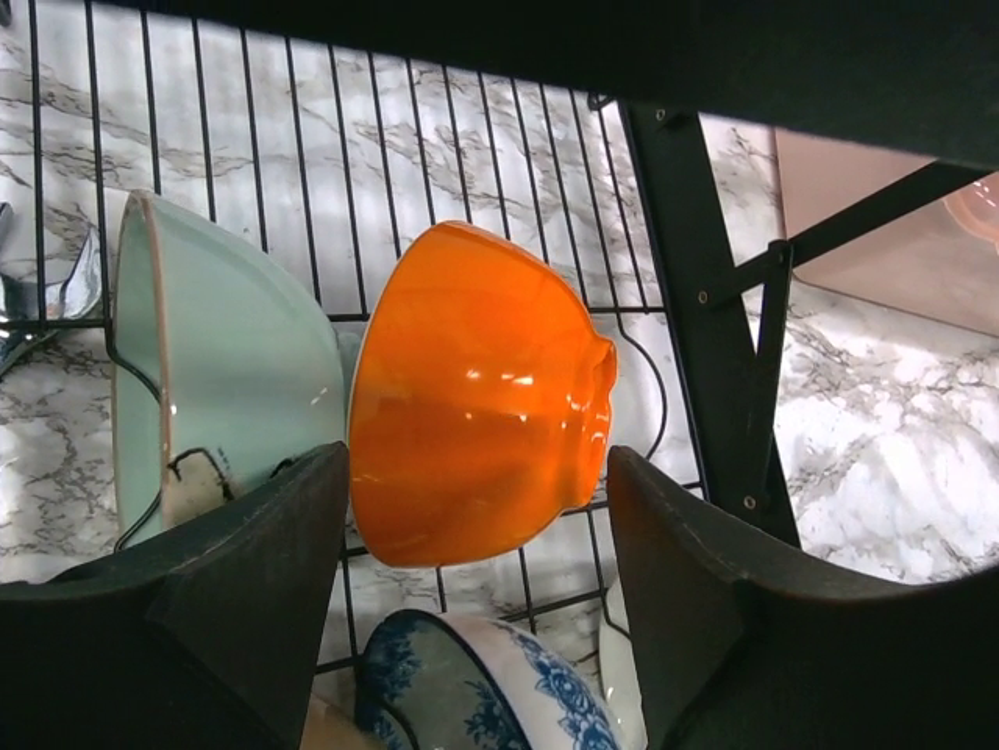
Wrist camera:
lens-to-orange bowl at pixel column 479, row 417 distance ... 0.16 m
forward gap from the fingertips along the tool axis to the teal bowl at pixel column 223, row 336 ... 0.01 m
the teal bowl at pixel column 223, row 336 horizontal side vs hand ... Left
